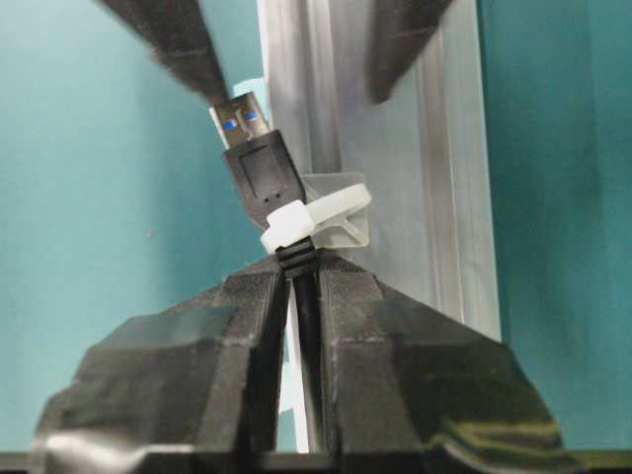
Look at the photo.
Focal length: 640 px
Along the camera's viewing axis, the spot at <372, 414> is 0.064 metres out.
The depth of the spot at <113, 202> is 0.207 metres.
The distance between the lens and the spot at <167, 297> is 0.208 metres.
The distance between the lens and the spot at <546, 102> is 0.207 metres.
